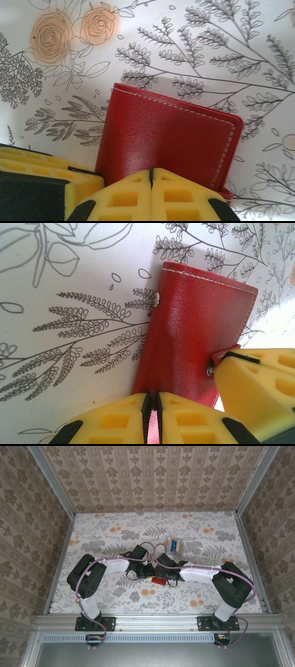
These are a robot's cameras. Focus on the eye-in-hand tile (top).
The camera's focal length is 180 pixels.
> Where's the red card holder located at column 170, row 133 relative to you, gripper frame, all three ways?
1.1 centimeters right; 1.9 centimeters up; 1.4 centimeters forward
